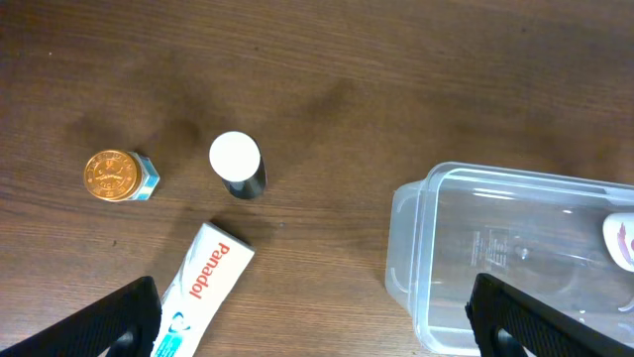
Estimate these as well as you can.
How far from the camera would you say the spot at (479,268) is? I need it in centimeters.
Depth: 32.9 cm.
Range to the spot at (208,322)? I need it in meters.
I'd say 0.263 m.
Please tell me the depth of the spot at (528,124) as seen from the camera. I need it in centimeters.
Estimated at 35.0 cm.
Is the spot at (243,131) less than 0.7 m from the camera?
yes
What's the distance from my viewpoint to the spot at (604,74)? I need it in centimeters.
Approximately 36.9 cm.
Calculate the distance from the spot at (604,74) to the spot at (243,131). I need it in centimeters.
~41.5 cm
